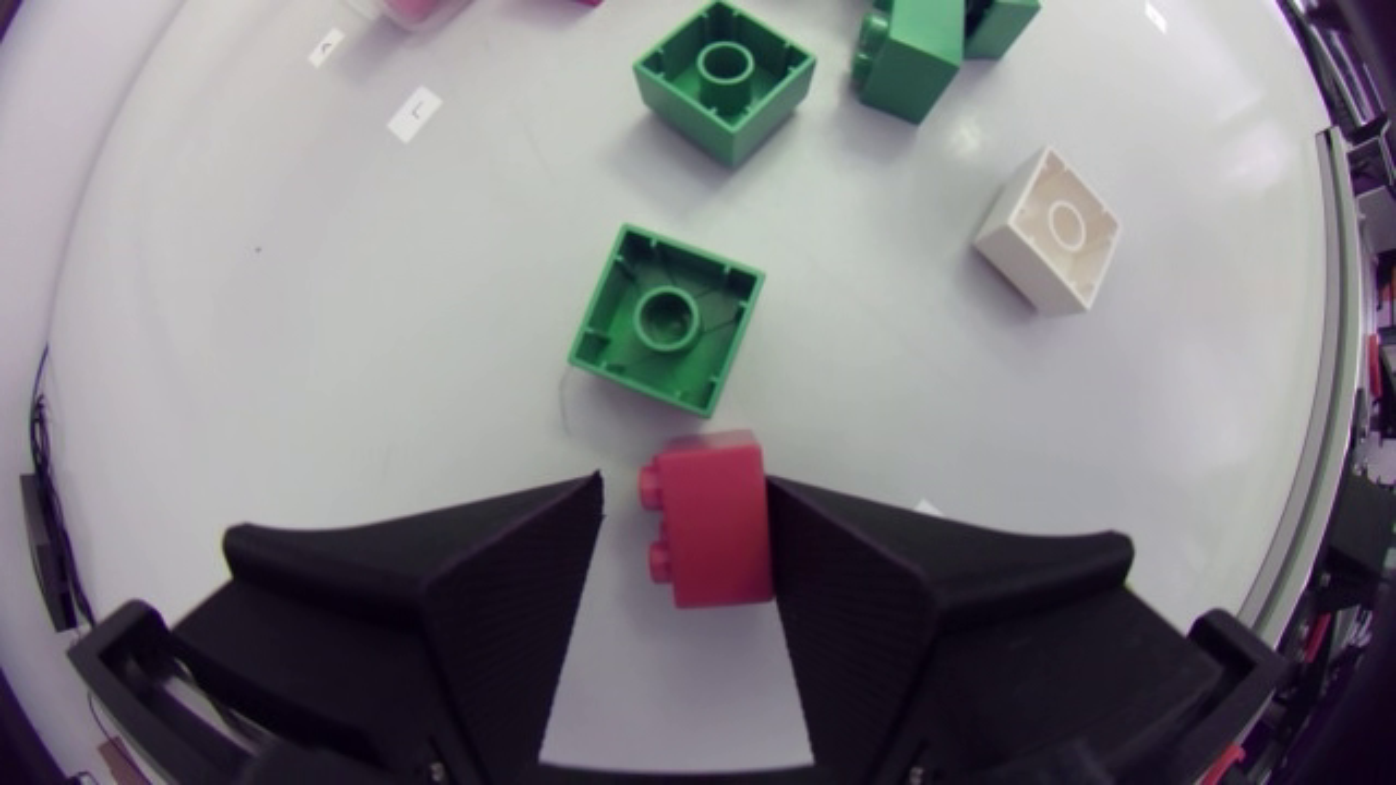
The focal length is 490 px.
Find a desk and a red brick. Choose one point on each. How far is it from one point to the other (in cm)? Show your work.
Desk: at (306, 349), depth ≈ 13.2 cm
Red brick: at (709, 524), depth ≈ 8.7 cm
Difference in the image plane ≈ 13.4 cm
Depth difference = 13.2 - 8.7 = 4.5 cm
Total distance = sqrt(difference in the image plane^2 + depth difference^2) = sqrt(13.4^2 + 4.5^2) = 14.1 cm
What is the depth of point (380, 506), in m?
0.127
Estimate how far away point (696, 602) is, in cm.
8.6
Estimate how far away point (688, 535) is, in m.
0.087
